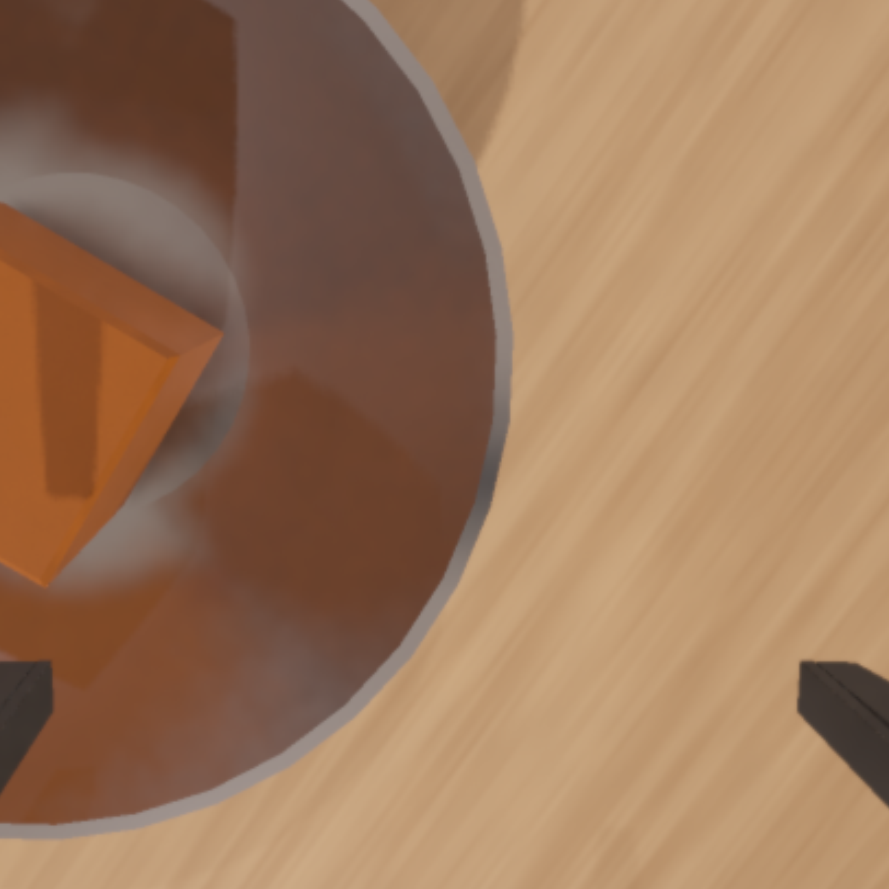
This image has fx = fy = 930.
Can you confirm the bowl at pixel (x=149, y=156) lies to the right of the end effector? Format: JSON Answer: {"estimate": false}
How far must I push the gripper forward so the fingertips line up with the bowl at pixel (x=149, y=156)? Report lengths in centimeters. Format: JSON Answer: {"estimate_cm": 7.6}
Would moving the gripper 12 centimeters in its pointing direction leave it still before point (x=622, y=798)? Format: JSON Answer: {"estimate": false}
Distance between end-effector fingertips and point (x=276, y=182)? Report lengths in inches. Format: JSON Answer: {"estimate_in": 4.2}
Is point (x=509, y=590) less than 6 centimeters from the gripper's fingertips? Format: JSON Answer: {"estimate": false}
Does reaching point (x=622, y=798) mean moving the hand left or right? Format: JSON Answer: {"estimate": "right"}
